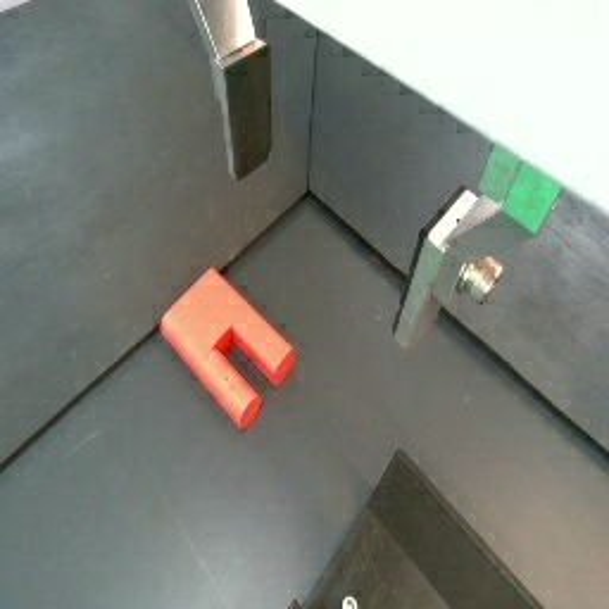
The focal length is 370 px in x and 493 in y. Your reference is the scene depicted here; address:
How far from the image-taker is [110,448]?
29.0 centimetres

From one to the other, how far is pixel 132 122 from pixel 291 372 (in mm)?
208

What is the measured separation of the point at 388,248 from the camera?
1.182ft

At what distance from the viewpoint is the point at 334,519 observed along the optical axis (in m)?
0.265

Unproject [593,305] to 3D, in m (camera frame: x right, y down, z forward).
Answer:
(0.224, -0.001, 0.279)

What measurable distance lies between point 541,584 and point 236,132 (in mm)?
285

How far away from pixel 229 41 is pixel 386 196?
23.9 centimetres

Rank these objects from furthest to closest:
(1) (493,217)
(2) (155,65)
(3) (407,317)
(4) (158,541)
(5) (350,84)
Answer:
(5) (350,84) → (2) (155,65) → (4) (158,541) → (3) (407,317) → (1) (493,217)

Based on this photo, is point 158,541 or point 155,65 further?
point 155,65

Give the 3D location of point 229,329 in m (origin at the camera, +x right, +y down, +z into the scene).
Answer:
(-0.057, 0.014, 0.312)

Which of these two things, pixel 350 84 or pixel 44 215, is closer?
pixel 44 215

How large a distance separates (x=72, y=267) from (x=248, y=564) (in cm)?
21.8

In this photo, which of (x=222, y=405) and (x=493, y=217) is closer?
(x=493, y=217)

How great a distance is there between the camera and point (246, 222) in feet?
1.217

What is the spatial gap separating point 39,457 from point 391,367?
0.944 feet

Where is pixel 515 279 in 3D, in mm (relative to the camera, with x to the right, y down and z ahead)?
(180, -17, 306)

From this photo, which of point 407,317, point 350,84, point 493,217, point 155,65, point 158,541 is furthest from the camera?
point 350,84

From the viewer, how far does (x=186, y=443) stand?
0.292 meters

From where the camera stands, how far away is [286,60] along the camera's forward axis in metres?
0.383

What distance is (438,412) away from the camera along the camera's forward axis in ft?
0.985

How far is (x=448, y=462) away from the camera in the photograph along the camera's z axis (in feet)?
0.927

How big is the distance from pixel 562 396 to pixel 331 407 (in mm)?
180

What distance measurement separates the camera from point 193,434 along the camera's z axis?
0.295 m
